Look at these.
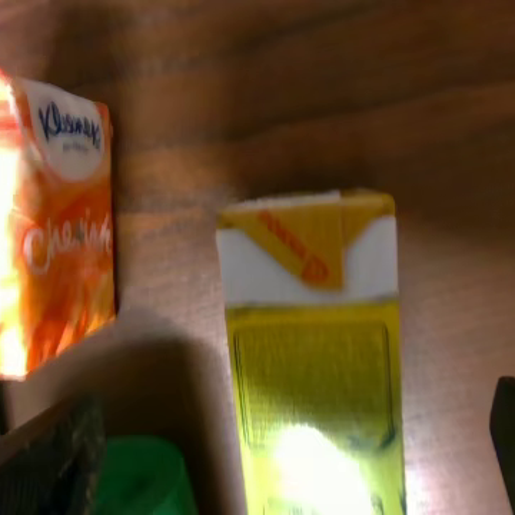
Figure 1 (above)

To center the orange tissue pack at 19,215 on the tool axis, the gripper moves 6.3 centimeters to the left and 3.5 centimeters up.
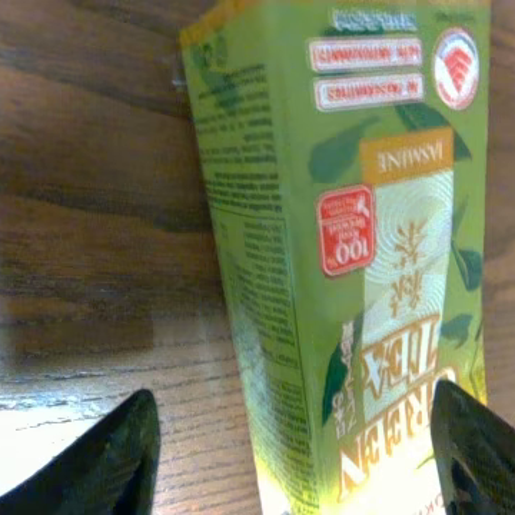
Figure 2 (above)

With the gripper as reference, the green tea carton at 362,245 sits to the right.
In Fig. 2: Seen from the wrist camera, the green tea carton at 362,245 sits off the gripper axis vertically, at 3.7 centimeters up.
